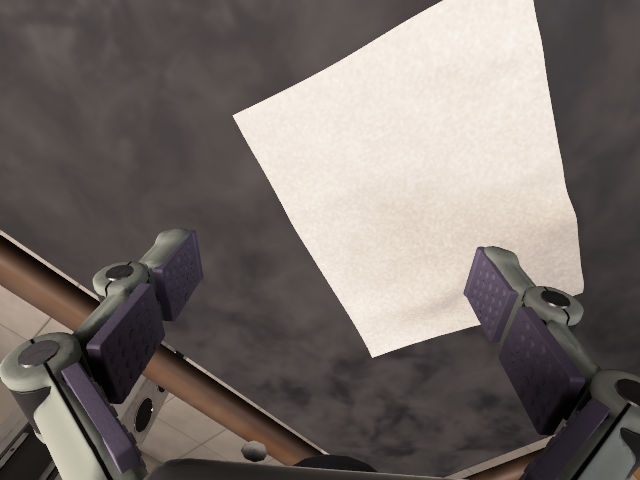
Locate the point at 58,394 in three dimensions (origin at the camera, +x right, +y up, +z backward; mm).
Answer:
(-54, -32, -73)

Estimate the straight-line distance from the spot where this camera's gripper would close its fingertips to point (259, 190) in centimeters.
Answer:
11.3

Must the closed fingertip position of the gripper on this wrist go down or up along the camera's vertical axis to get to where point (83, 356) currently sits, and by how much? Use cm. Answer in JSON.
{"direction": "down", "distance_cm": 2.0}

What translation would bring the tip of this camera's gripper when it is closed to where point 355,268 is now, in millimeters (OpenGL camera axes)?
(21, -13, -118)

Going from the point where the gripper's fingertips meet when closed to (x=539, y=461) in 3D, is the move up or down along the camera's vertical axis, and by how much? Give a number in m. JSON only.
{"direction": "down", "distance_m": 0.032}

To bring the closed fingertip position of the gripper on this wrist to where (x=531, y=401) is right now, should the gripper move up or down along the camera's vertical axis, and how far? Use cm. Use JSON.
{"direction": "down", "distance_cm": 3.5}

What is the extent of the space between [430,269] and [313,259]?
8.5 centimetres

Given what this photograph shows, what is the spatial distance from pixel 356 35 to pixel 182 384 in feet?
1.00

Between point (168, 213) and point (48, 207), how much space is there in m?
0.09

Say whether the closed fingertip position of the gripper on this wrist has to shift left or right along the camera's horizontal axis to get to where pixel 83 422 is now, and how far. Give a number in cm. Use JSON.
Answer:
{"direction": "left", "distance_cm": 5.1}

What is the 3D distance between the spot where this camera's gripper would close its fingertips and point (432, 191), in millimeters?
116

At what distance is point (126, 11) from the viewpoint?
0.622 ft

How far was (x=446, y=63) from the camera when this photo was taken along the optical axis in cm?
18.9

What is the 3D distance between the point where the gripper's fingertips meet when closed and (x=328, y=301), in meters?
0.14

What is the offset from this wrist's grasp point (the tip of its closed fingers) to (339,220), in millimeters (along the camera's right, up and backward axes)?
(8, 22, -100)

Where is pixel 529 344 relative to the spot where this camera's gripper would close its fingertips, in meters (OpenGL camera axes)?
(0.052, -0.020, 0.044)

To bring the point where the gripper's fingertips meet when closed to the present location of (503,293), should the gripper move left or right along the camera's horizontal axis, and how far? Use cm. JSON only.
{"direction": "right", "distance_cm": 5.2}

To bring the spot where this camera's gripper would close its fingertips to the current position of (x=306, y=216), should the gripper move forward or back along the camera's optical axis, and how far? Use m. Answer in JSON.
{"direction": "forward", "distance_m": 0.100}

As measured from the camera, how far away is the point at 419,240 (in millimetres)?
243

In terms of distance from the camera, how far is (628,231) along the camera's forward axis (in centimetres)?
23.0
